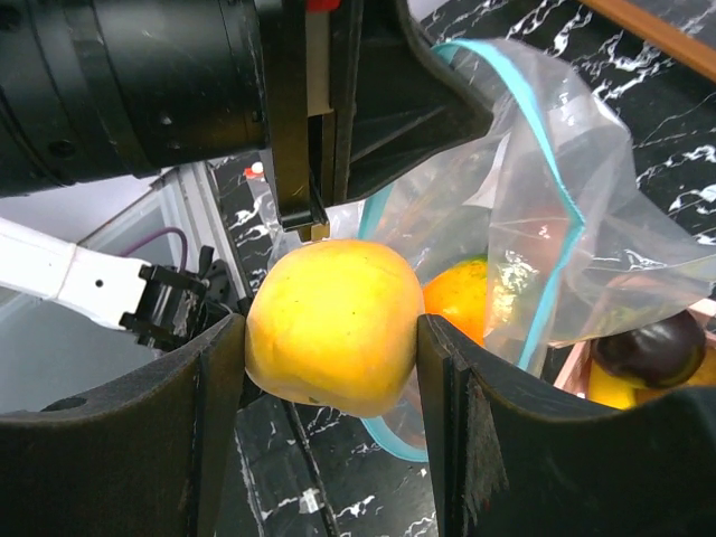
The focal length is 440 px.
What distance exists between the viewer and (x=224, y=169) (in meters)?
0.658

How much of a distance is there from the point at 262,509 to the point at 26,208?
558 mm

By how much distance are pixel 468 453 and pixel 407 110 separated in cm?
11.9

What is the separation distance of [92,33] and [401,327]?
0.108m

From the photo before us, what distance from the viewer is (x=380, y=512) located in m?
0.396

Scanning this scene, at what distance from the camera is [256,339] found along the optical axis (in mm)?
130

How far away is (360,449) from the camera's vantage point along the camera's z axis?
0.424 metres

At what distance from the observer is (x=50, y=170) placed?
11.4cm

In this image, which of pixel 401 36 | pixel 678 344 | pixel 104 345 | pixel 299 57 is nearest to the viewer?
pixel 299 57

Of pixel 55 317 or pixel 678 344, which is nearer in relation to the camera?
pixel 678 344

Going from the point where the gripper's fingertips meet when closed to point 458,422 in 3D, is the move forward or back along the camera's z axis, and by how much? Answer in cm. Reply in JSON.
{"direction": "back", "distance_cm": 5.6}

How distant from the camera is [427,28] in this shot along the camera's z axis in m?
0.602

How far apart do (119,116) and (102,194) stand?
0.673 m

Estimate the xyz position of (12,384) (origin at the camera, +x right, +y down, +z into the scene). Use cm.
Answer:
(-53.1, 17.1, 66.7)

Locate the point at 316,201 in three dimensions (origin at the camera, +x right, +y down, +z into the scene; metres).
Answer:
(-0.014, -0.024, 0.149)

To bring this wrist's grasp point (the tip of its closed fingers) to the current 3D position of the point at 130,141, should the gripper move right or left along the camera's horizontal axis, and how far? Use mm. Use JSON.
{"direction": "left", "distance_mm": 51}

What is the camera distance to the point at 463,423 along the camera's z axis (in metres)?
0.089

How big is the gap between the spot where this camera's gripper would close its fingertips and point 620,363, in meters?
0.227

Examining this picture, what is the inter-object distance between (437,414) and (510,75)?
0.363 ft

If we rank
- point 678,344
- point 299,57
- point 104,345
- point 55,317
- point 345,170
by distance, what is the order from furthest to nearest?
point 55,317 > point 104,345 > point 678,344 > point 345,170 > point 299,57

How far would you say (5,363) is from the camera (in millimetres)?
695

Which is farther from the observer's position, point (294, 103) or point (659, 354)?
point (659, 354)

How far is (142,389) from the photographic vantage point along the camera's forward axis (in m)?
0.080

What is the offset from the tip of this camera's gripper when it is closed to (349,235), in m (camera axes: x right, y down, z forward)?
(-0.003, -0.059, 0.357)

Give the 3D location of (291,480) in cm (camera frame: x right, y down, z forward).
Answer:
(-6.8, 20.9, 44.0)

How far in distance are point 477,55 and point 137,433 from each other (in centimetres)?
15.4

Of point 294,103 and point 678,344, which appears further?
point 678,344
